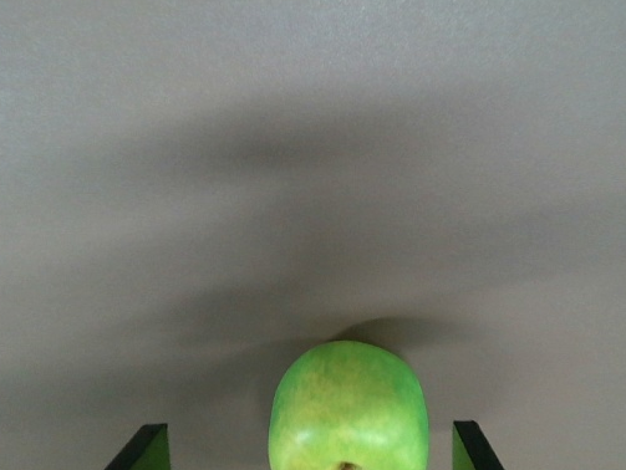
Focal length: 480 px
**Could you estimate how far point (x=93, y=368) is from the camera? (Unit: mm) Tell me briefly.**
Maybe 278 mm.

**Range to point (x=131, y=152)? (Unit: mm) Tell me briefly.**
Approximately 229 mm.

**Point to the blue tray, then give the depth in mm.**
The camera can't see the blue tray from here.

